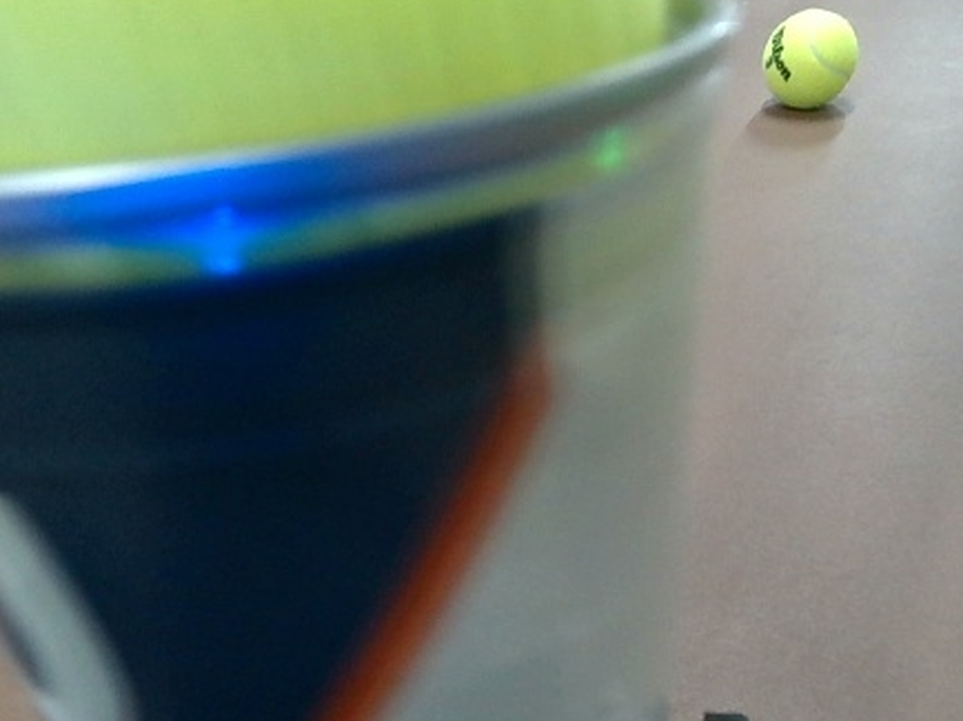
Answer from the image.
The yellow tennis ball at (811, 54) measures 2.7 in across.
